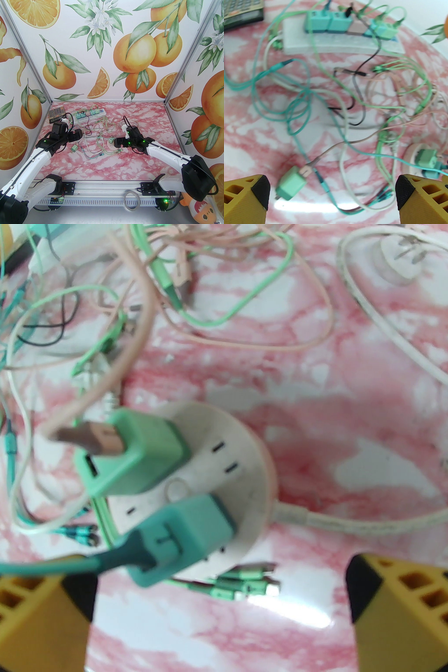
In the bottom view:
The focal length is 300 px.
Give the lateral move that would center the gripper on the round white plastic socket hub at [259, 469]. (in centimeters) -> right: 1.6cm
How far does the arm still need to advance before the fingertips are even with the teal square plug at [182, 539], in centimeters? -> 1.7cm
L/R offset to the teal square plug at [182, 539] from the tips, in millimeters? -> left: 17mm
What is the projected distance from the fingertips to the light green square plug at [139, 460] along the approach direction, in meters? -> 0.042m
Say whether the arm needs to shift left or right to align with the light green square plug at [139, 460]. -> left
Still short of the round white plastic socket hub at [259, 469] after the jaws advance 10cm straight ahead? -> nope
